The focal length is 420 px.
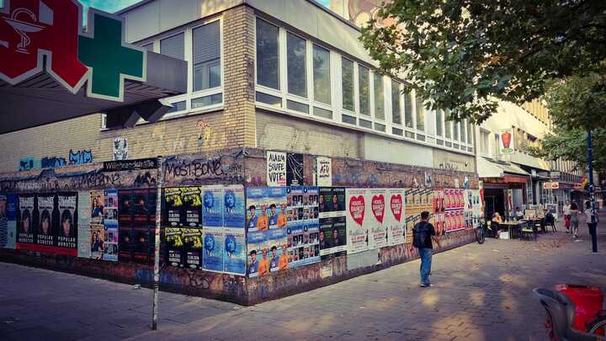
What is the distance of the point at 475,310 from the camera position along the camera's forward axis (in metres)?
7.73

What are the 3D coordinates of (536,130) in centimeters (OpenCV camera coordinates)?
(2030, -351, 3694)

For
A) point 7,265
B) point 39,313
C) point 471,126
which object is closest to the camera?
point 39,313

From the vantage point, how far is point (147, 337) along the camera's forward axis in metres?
6.55

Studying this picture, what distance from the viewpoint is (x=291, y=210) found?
30.9ft

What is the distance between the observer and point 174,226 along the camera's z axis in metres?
9.53

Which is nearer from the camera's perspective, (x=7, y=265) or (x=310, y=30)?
(x=310, y=30)

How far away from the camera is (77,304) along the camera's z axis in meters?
8.59

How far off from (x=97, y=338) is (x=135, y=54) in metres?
4.37

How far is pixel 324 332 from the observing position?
668cm

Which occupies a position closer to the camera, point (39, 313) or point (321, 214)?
point (39, 313)

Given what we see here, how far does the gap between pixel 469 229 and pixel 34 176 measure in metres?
16.9

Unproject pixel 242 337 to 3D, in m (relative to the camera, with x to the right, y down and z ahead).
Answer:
(-0.91, 2.53, 6.45)

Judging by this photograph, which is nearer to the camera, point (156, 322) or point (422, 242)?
point (156, 322)

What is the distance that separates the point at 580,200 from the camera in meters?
57.4

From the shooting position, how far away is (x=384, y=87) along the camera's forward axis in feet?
48.0

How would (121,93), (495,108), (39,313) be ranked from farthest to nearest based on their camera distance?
1. (495,108)
2. (39,313)
3. (121,93)

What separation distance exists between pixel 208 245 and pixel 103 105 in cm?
343

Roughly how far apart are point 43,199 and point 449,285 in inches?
469

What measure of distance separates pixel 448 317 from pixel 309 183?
13.8 ft

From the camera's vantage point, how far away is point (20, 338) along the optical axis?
660cm

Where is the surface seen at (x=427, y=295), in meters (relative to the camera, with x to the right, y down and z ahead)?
(2.65, 2.66, 9.02)

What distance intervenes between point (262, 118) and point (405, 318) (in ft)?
16.8
